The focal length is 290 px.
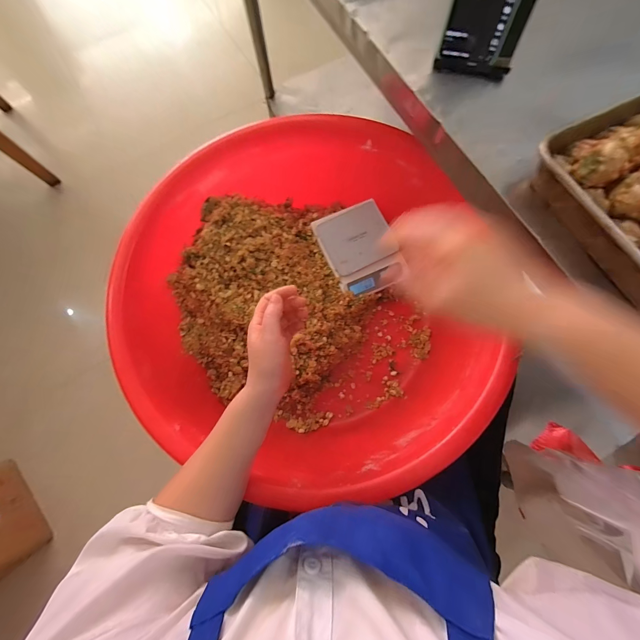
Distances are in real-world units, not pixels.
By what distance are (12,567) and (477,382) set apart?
146.2 cm

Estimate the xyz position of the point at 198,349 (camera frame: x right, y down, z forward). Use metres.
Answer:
(-0.235, 0.058, 0.554)

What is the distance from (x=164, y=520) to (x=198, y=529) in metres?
0.038

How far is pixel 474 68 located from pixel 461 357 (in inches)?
16.41

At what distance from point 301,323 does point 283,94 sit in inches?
47.14

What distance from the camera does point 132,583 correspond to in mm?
246

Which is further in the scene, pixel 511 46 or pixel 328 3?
pixel 328 3

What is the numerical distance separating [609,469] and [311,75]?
1.484 meters

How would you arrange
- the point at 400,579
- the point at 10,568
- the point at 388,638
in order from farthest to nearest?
the point at 10,568 → the point at 400,579 → the point at 388,638

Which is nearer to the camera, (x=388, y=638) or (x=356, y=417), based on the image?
(x=388, y=638)

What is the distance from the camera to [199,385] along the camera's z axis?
51.2 cm

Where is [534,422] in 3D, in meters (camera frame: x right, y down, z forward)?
(0.647, 0.310, 0.861)

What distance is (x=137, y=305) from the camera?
46.0cm

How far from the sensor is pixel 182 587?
281 mm

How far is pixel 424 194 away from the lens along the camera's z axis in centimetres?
58.0

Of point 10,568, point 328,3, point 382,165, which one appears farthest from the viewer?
point 10,568

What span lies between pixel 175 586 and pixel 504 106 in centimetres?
103.3

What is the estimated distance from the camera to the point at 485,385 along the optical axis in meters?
0.411

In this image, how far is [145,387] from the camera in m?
0.410

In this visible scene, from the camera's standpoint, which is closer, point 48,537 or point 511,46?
point 511,46

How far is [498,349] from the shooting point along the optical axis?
0.420m

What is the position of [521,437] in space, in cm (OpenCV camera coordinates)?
(61.9, 36.0, 87.7)

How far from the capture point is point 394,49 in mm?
406
